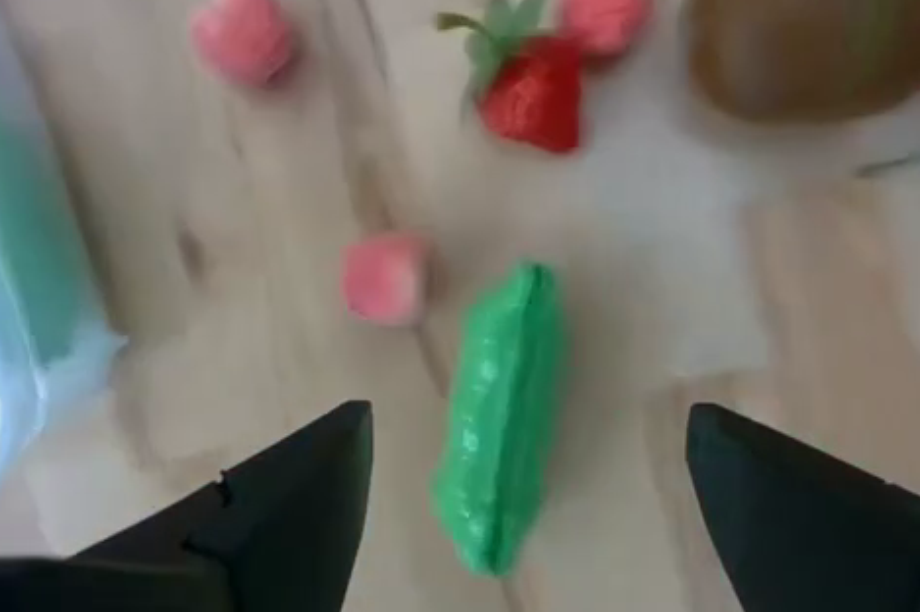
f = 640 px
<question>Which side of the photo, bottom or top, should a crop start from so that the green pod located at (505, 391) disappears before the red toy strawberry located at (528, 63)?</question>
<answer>bottom</answer>
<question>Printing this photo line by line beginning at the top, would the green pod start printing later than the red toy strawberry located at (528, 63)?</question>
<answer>yes</answer>
